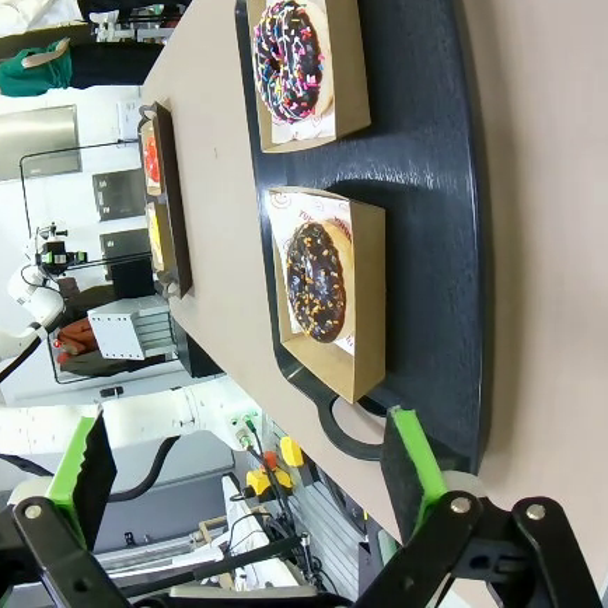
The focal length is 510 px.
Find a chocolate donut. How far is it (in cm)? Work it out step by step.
Location: (315, 282)
Edge pixels: (315, 222), (315, 339)
Span in pixels = 339 - 222 = 117 px
Real span: about 9.2 cm
Distance from the camera = focal length * real span / span in pixels = 510 * 9.2 / 117 = 40.1 cm
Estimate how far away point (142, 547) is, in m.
4.65
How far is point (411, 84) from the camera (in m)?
0.28
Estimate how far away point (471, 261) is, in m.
0.26
